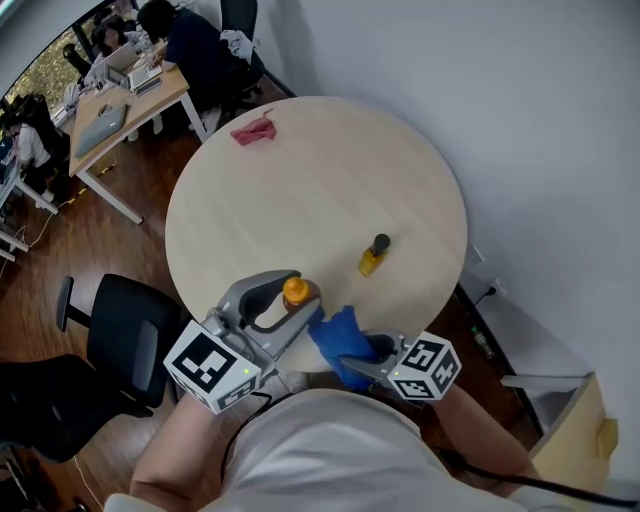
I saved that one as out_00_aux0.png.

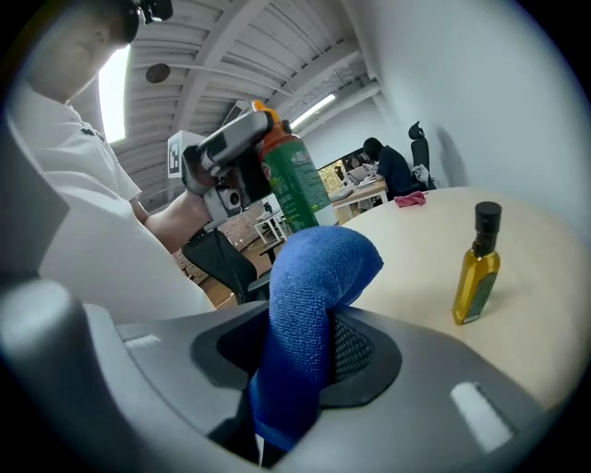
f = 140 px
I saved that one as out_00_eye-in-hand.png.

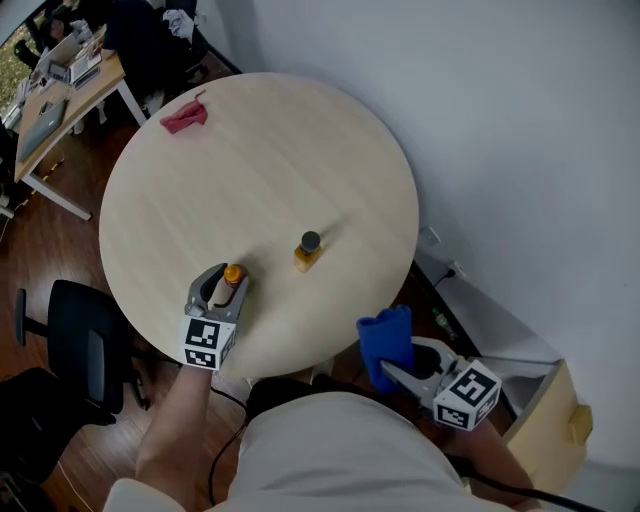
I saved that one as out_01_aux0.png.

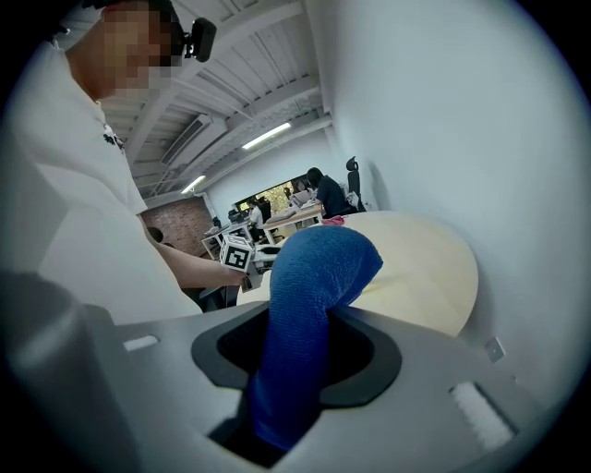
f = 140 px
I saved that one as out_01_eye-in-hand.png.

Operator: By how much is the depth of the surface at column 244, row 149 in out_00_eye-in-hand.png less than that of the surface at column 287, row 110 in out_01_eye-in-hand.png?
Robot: 258.5 centimeters.
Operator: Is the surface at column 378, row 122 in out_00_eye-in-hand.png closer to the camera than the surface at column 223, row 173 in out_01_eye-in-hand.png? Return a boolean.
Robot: True
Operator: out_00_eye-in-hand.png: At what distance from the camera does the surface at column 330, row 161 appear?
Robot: 370.1 centimeters.
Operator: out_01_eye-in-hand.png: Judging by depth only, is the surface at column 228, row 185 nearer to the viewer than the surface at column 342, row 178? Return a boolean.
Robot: False
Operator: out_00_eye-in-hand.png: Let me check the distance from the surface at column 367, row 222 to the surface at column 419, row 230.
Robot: 28.9 centimeters.
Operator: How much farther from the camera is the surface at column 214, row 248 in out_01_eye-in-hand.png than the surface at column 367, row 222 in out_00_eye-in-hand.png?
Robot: 368.1 centimeters.
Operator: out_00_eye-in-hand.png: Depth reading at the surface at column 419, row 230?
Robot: 40.5 centimeters.
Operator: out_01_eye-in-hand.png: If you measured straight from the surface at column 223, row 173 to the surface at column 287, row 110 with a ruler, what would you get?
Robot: 260.6 centimeters.
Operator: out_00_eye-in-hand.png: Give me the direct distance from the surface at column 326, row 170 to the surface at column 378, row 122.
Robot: 190.5 centimeters.
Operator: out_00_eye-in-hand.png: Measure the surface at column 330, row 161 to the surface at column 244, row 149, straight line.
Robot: 420.7 centimeters.
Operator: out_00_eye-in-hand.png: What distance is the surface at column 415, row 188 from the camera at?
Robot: 105.5 centimeters.
